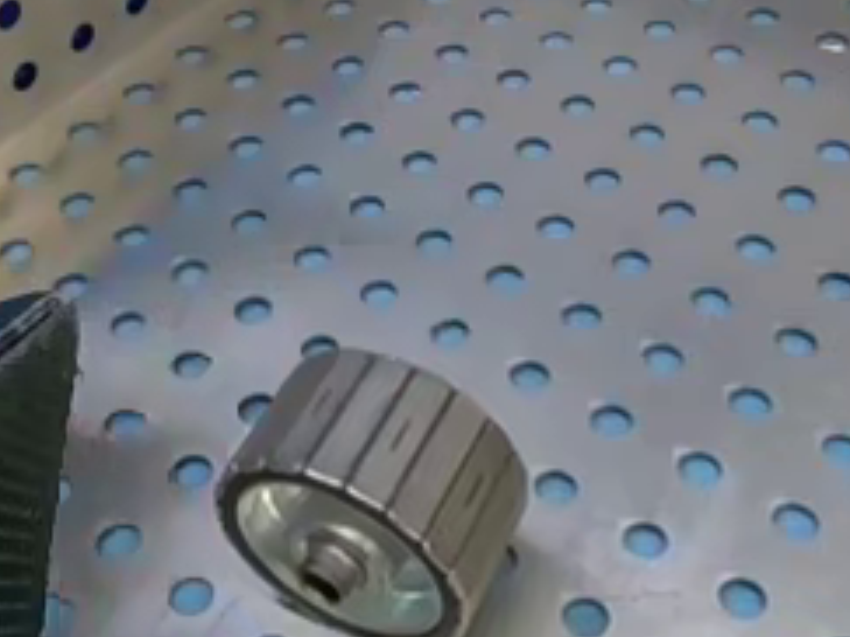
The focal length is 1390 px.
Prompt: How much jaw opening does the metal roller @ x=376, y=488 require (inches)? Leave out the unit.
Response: 1.4

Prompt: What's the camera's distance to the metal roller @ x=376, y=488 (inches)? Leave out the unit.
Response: 6.5

